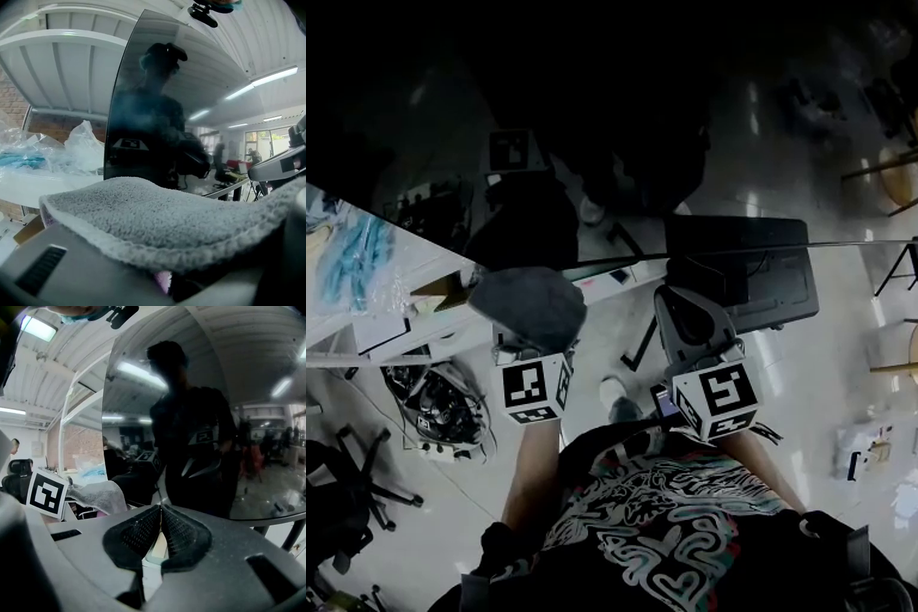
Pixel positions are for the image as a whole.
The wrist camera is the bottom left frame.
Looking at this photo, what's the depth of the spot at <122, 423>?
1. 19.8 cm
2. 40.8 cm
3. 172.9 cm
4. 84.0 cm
1
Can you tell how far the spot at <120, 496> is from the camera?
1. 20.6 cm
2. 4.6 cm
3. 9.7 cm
1
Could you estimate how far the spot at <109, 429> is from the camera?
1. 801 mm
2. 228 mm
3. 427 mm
2
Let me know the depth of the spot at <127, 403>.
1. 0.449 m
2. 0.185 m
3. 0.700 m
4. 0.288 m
2
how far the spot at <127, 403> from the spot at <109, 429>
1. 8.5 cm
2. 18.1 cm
1
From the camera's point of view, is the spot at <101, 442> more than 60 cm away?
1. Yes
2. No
1
